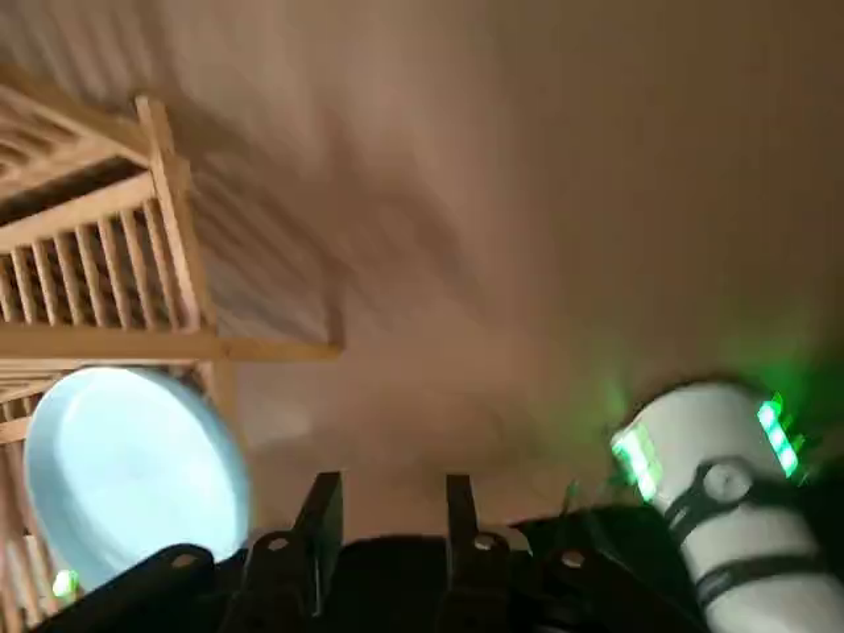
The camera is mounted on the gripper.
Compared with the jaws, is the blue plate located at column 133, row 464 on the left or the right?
Left, as far as I can tell.
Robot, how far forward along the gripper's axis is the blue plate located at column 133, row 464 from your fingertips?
22.4 cm from the fingertips.
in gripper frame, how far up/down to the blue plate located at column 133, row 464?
Move the gripper 8.4 cm down.
